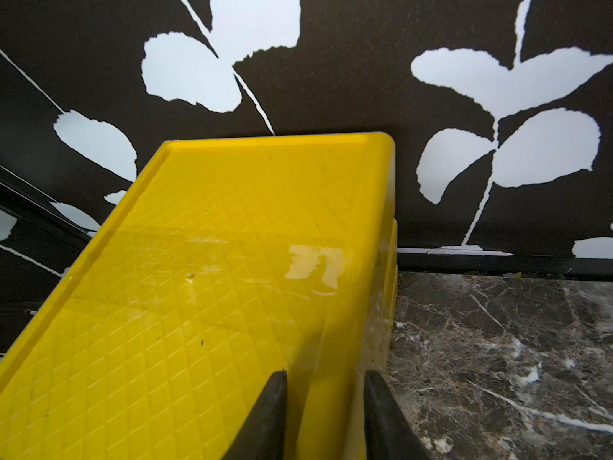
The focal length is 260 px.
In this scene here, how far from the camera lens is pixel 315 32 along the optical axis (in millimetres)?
166

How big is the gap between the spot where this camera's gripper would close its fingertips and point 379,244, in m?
0.063

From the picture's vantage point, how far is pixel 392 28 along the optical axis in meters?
0.154

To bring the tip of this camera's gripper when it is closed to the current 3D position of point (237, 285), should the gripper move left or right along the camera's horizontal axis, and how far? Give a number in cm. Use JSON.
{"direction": "left", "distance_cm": 4.0}

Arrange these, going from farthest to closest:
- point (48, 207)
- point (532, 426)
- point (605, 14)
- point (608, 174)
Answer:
1. point (48, 207)
2. point (532, 426)
3. point (608, 174)
4. point (605, 14)

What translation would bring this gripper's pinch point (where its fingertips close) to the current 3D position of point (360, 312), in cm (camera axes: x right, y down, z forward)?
(1.5, -2.2, 0.7)

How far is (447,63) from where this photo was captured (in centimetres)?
16.0

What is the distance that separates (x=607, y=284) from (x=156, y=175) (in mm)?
445

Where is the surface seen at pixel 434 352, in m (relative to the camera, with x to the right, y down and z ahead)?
(0.142, 0.126, 0.273)

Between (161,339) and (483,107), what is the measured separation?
0.237 meters

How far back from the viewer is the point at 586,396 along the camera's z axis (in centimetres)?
21.6

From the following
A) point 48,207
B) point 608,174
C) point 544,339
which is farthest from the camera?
point 48,207

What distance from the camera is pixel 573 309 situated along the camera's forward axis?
0.829 feet

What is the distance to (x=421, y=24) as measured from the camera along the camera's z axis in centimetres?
14.9

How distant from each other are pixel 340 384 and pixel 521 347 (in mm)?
274

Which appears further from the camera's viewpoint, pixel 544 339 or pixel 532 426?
pixel 544 339

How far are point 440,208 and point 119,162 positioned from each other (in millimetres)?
369

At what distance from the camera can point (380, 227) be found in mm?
125

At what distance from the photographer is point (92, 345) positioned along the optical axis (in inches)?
5.27

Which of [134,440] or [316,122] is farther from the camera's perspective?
[316,122]

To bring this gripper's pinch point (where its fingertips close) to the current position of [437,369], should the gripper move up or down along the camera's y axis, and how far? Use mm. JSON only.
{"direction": "down", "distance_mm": 86}

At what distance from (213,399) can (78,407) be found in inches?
2.66

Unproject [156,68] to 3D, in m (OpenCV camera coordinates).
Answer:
(-0.118, -0.119, 0.215)

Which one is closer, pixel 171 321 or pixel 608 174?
pixel 171 321

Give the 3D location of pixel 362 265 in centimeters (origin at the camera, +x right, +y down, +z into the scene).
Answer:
(2.4, 1.5, 11.0)

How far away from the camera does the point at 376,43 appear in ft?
0.531

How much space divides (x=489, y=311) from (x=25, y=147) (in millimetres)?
573
